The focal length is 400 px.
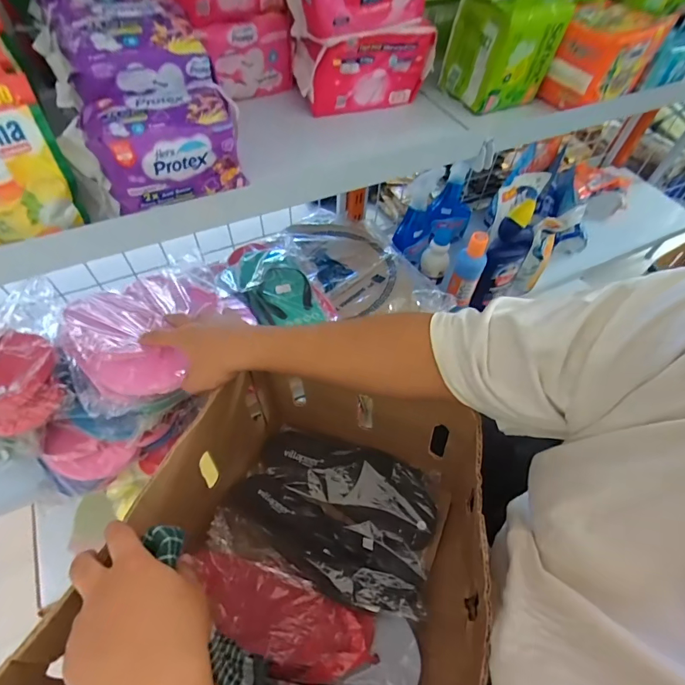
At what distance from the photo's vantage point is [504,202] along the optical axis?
0.779m

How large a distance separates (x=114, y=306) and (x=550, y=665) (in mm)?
602

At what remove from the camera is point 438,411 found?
17.82 inches

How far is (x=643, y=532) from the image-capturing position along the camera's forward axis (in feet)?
0.759

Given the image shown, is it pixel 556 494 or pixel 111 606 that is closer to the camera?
pixel 111 606

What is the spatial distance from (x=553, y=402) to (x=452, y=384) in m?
0.085

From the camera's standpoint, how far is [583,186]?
39.79 inches

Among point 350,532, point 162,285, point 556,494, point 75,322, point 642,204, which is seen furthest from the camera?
point 642,204

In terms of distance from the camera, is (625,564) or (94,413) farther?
(94,413)

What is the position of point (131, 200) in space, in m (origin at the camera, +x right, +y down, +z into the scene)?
(-0.169, -0.113, 0.320)

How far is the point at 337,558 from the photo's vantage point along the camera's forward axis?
0.436 m

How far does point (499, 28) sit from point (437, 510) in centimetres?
55.5

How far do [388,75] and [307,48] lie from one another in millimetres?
96

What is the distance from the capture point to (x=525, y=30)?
417mm

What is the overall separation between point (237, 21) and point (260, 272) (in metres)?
0.294

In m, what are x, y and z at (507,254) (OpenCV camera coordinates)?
(0.292, -0.155, 0.709)

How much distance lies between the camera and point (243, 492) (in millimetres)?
533

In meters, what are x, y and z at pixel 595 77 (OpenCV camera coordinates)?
(0.290, -0.305, 0.460)

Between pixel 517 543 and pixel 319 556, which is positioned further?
pixel 319 556

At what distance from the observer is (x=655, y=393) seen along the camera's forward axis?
0.237 meters

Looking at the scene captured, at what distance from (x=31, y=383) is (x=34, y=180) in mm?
311

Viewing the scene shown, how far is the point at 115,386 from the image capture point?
0.463 metres

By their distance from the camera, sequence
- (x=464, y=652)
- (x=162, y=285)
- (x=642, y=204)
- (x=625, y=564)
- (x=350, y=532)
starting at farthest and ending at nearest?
(x=642, y=204) → (x=162, y=285) → (x=350, y=532) → (x=464, y=652) → (x=625, y=564)
